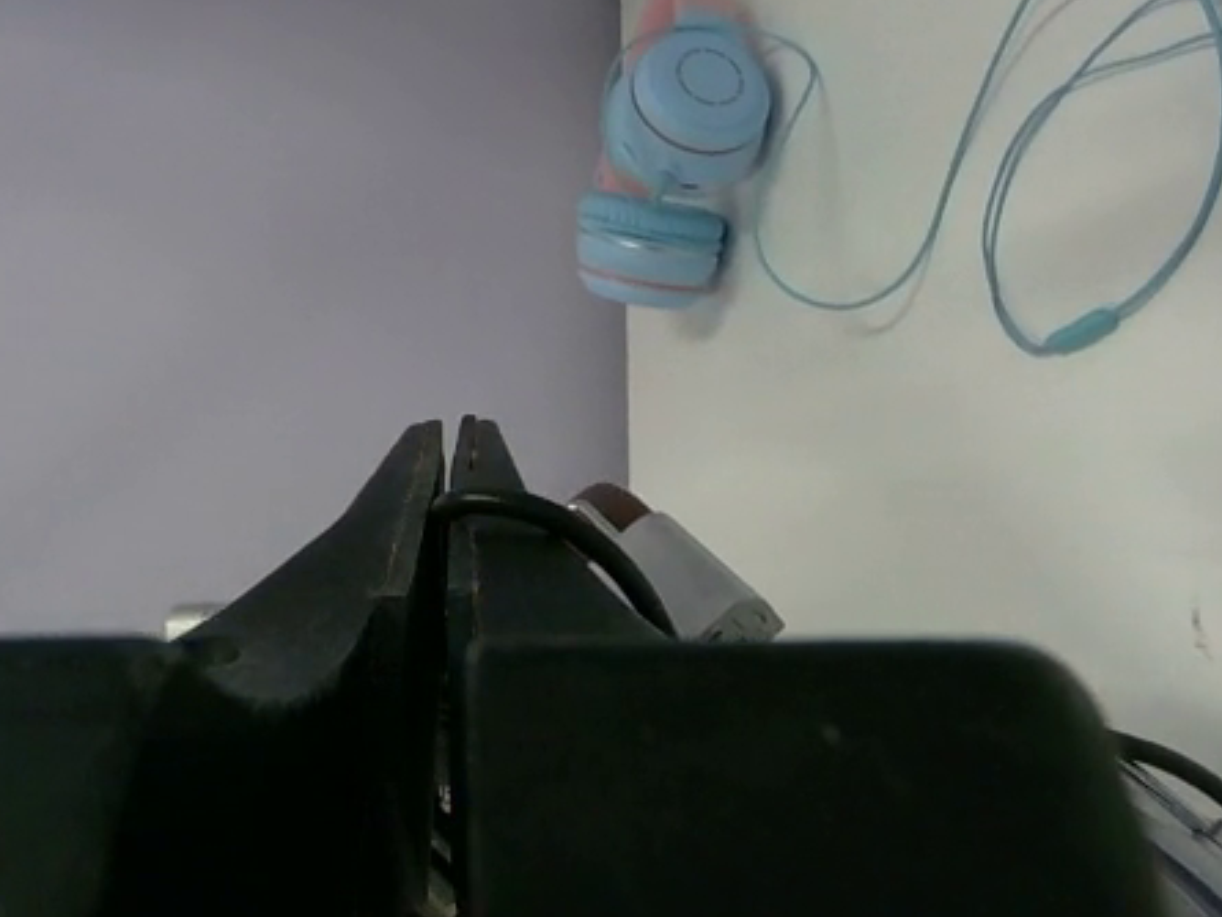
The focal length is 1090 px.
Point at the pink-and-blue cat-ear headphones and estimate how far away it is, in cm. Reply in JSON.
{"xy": [687, 111], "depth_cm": 51.1}
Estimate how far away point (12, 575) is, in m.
0.67
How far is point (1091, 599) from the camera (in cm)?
32.5
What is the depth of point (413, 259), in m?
0.77
